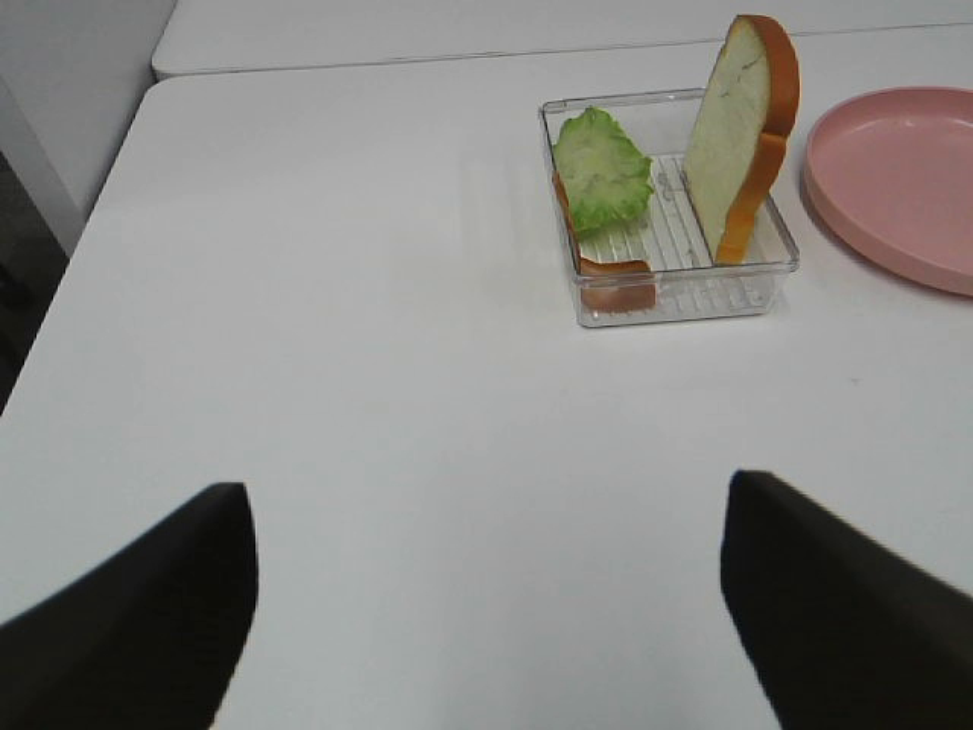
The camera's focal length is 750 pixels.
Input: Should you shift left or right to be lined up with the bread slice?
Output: Right
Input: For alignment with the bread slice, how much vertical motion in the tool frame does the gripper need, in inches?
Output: 1.4 in up
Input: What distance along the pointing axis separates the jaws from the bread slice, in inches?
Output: 14.3 in
